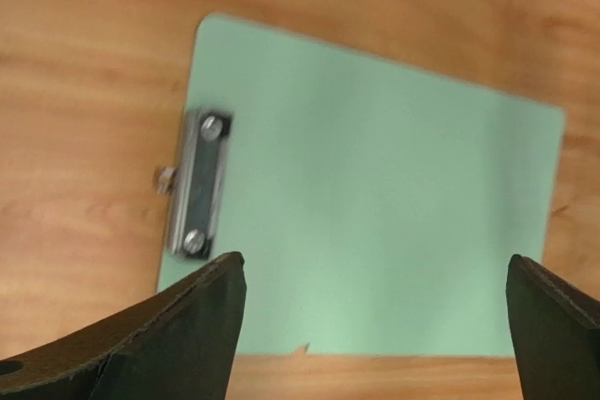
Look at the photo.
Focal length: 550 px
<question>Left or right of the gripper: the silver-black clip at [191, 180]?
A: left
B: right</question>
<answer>A</answer>
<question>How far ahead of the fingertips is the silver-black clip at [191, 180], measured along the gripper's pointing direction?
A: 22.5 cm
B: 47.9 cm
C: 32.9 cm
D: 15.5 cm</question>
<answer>D</answer>
